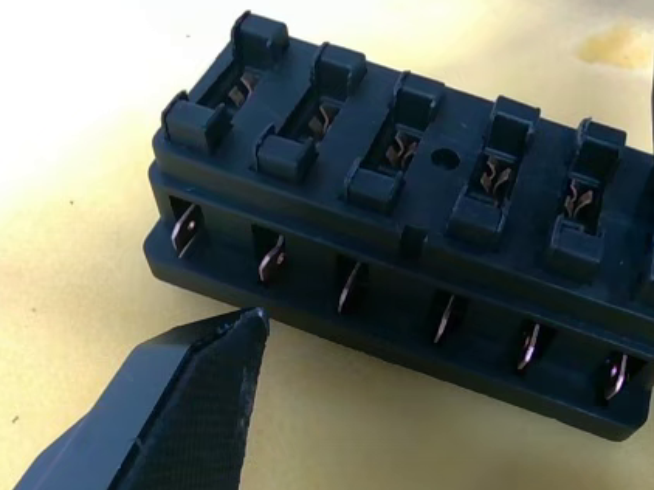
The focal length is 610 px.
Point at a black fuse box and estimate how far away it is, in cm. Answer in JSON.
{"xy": [461, 236], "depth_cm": 9.5}
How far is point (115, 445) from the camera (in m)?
0.060
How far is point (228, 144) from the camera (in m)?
0.102
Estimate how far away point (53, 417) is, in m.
0.105
